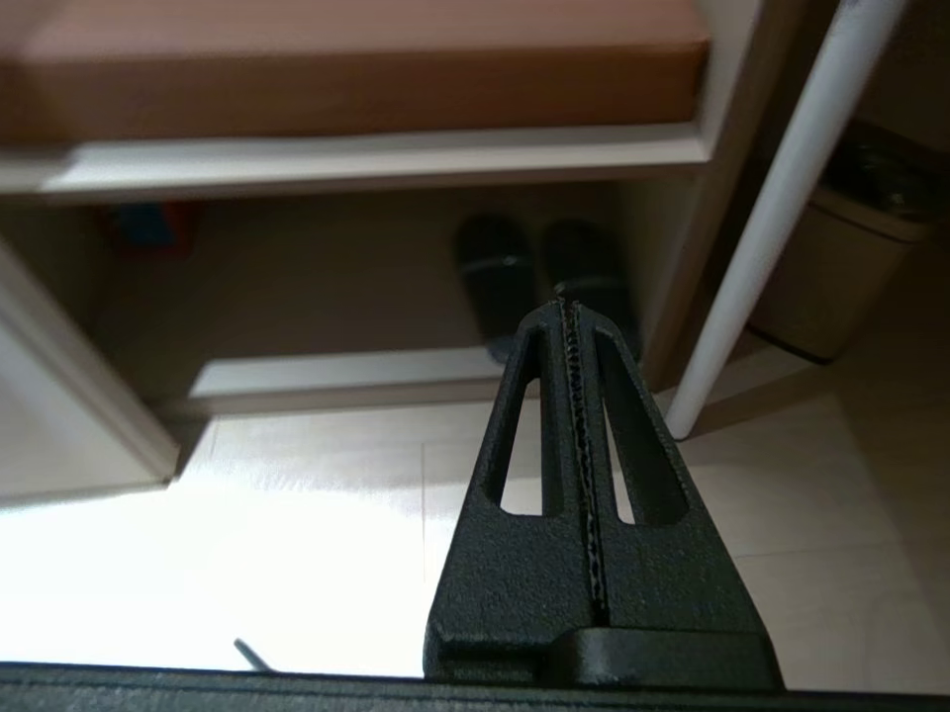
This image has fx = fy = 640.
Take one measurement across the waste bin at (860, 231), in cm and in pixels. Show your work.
Actual span ≈ 30.8 cm
Edge pixels: (794, 351), (900, 159)
Apparent span = √((900 - 794)² + (351 - 159)²) = 219 px
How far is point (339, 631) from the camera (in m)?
0.757
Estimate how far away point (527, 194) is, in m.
1.042
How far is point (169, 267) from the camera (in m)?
0.969
